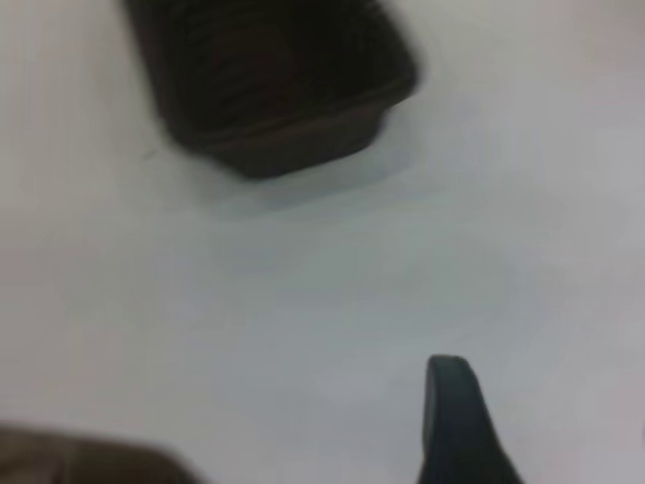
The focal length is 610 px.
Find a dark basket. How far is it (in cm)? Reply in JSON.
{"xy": [276, 88], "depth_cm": 55.6}
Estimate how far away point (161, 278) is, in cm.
48.4
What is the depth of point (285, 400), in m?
0.44
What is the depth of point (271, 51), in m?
0.58
